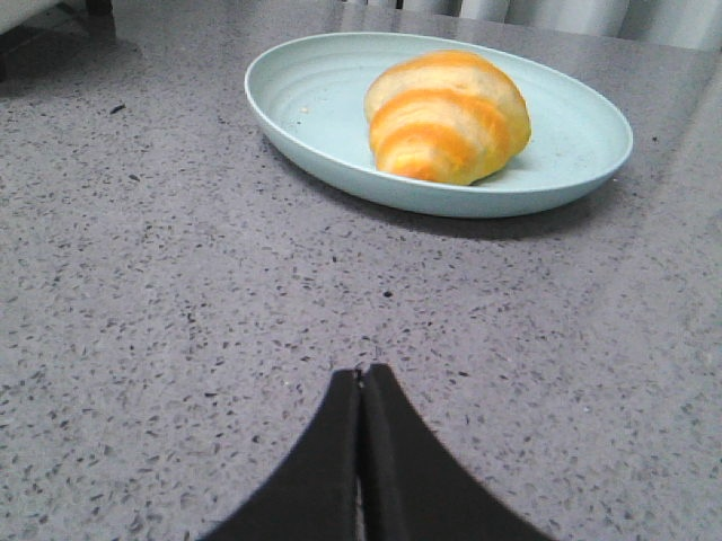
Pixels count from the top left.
<question>How far apart sideways are the gripper tips and the bread @ (x=448, y=116), and in what direction?</question>
<answer>For the bread @ (x=448, y=116): 39 millimeters right.</answer>
<question>how far is the bread @ (x=448, y=116) off the gripper line vertically in the hand cam</question>
<answer>Should be 44 millimeters up.</answer>
<question>In the gripper frame, how far must I translate up or down so I'm aligned with the pale green plate @ (x=328, y=123)?</question>
<answer>Around 33 millimeters up, I think.</answer>
<question>Operator question: is the pale green plate @ (x=328, y=123) on the right of the gripper? Reply YES or NO.</question>
<answer>NO</answer>
